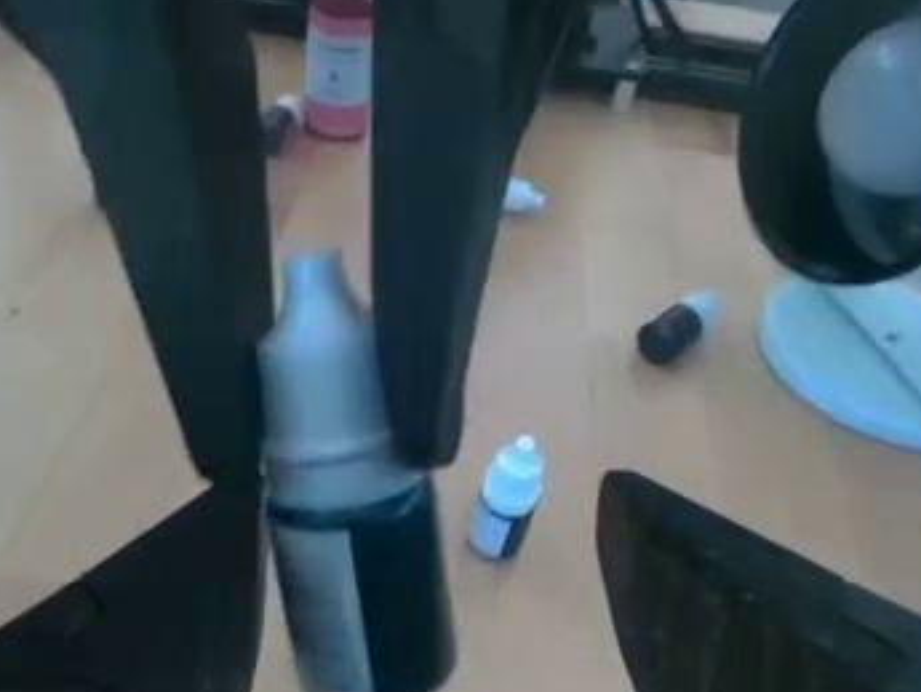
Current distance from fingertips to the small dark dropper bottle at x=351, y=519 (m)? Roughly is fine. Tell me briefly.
Estimated at 0.02 metres.
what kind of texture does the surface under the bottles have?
light wood grain
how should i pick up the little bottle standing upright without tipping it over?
come down over it slowly and squeeze it gently from both sides, keeping it upright.
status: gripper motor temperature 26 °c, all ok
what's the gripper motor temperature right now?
the gripper motor is at 26 °c.
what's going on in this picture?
dark gripper fingers are holding a small dark bottle with a pale pointed cap over a light wooden surface, with more little bottles and a pink bottle scattered behind it.
